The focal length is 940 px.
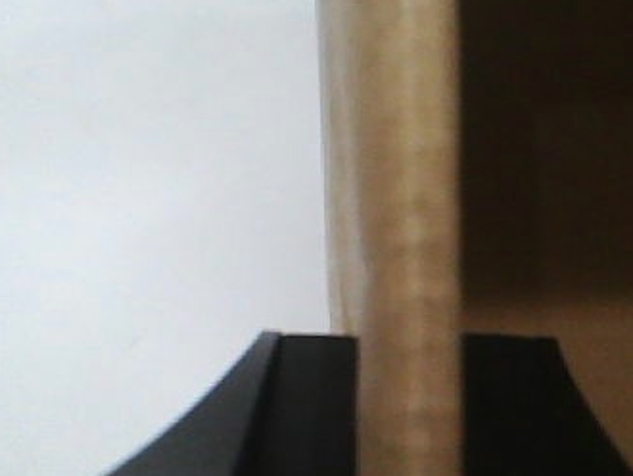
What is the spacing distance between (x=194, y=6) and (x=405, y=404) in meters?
0.36

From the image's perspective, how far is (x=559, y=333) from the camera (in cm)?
32.6

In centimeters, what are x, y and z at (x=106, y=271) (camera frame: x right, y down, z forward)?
(-8.7, 1.4, 40.3)

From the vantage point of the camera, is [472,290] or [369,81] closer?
[369,81]

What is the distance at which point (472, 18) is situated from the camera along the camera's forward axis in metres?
0.35

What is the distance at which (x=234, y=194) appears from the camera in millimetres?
404

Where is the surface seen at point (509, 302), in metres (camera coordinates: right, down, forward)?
(0.068, 0.023, 0.331)

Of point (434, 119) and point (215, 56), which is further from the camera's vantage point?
point (215, 56)

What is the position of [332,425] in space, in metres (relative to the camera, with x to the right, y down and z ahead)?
(0.002, 0.019, 0.095)

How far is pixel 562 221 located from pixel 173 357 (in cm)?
16.9

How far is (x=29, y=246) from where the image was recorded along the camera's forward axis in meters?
0.41

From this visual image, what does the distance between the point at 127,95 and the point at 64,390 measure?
126mm

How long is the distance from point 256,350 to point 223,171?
0.981 feet

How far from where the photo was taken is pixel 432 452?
3.18 inches

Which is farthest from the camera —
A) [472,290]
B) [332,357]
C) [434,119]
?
[472,290]

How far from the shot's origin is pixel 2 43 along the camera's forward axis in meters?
0.42

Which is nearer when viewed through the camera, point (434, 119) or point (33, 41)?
point (434, 119)

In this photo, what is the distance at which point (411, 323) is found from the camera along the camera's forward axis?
0.269 feet

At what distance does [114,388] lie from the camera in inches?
15.63

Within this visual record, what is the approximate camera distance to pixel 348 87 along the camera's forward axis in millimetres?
93

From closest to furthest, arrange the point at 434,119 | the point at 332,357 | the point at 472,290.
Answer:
1. the point at 434,119
2. the point at 332,357
3. the point at 472,290

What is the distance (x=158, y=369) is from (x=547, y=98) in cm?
19.1
